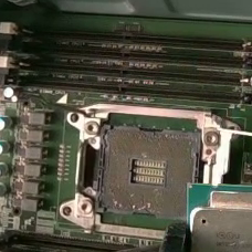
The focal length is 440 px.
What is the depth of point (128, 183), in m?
0.255
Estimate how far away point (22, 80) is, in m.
0.264
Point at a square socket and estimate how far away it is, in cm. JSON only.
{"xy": [143, 174], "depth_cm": 25.4}
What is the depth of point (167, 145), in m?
0.253
